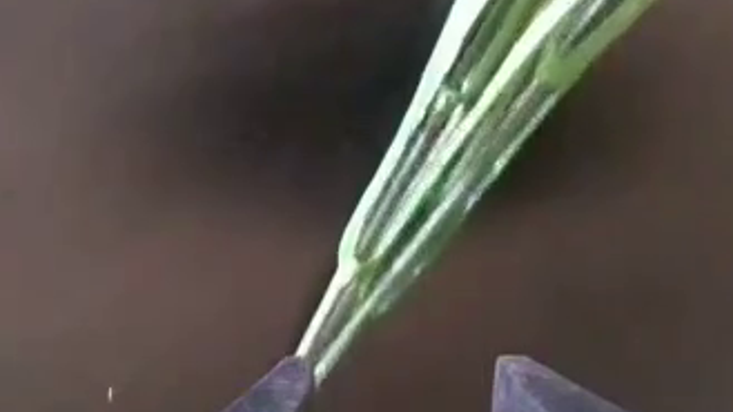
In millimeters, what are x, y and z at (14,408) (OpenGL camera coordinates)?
(-76, -44, -151)

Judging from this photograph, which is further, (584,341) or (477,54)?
(584,341)

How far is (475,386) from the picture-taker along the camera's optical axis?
0.497 feet

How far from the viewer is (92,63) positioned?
4.91 inches

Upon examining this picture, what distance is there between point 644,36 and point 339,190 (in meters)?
0.06

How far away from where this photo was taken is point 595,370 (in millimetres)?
150

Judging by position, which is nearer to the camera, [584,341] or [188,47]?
[188,47]

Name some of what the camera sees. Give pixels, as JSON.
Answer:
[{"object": "stem", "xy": [497, 108]}]

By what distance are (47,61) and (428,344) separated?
89 millimetres

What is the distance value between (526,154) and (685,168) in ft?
0.10

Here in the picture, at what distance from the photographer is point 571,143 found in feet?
0.44

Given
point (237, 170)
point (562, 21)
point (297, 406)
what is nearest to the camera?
point (297, 406)

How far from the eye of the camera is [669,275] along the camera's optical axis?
5.63 inches

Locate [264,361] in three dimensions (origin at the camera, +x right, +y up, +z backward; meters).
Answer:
(-0.021, -0.032, -0.147)

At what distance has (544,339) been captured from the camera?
0.15m

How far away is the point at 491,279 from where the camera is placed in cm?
14.3

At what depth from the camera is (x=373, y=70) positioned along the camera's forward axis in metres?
0.13

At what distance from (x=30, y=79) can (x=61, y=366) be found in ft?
0.20
